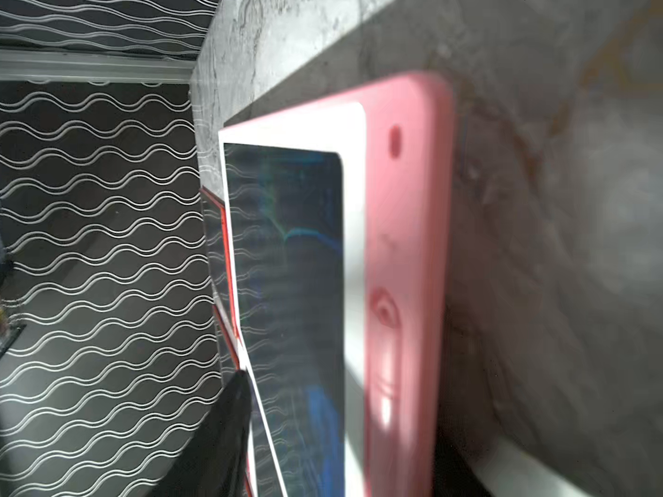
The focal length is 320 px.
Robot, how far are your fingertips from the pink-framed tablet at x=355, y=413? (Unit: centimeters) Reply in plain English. That's about 1.5 cm.
